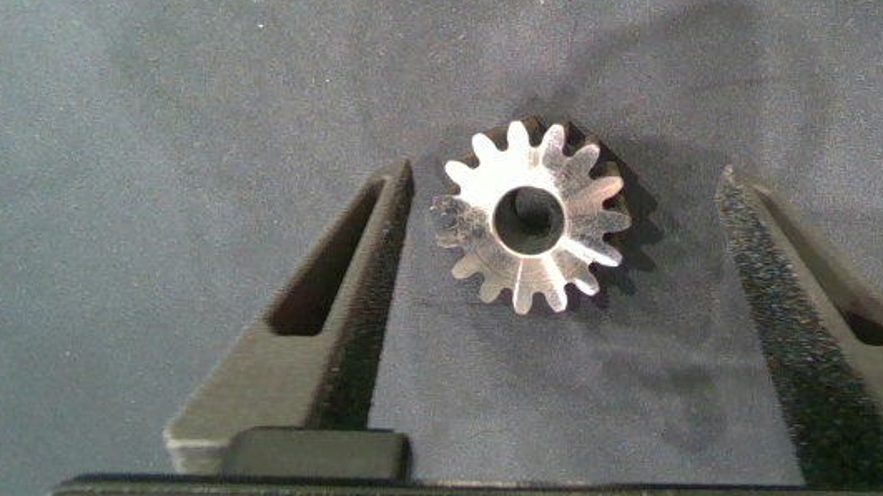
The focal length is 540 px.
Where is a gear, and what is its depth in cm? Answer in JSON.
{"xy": [532, 218], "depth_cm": 12.8}
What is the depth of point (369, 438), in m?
0.061
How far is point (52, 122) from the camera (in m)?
0.149
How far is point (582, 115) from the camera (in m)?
0.133
